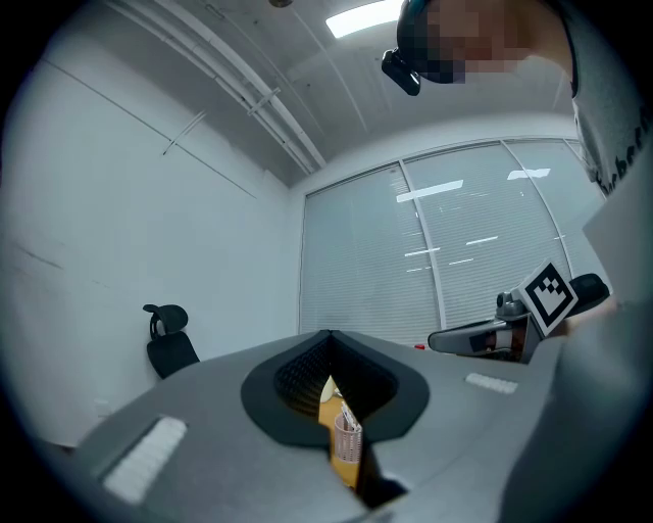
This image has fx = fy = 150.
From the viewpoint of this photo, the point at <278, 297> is 1.38 m away.
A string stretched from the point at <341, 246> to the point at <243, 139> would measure 1.51 m.
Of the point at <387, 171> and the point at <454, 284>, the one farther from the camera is the point at <387, 171>.
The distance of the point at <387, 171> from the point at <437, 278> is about 1.02 m.
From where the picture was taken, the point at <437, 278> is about 0.83 m away.
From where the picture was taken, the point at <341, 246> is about 1.25 m away.
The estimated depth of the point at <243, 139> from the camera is 1.24 m.
